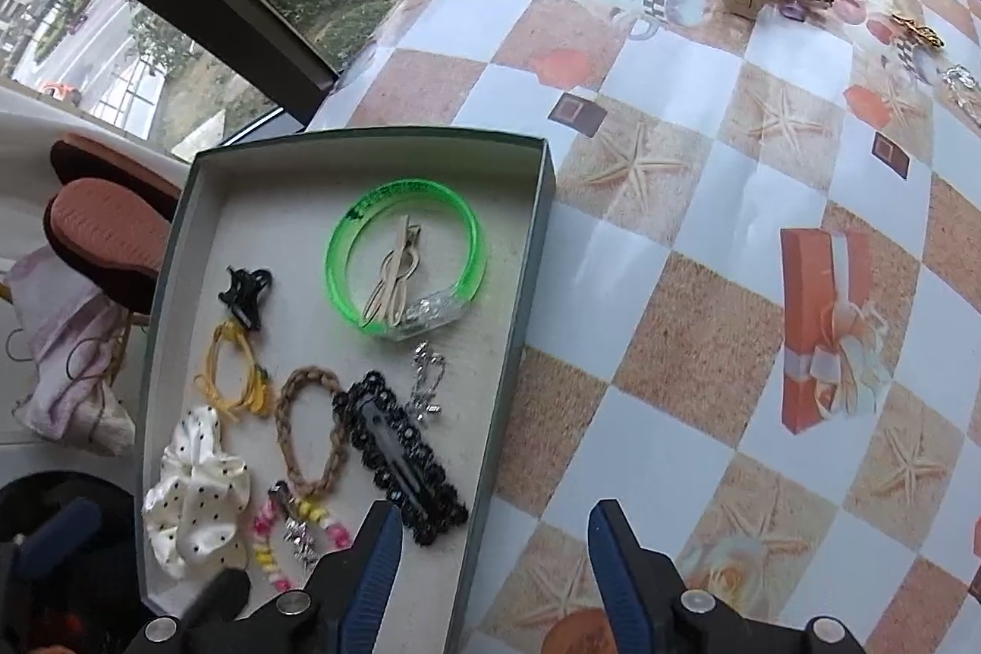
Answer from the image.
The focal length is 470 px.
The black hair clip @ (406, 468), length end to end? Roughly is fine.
8 centimeters
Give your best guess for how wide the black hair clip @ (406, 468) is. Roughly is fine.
3 centimeters
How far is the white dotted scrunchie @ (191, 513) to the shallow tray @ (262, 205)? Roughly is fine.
18 centimeters
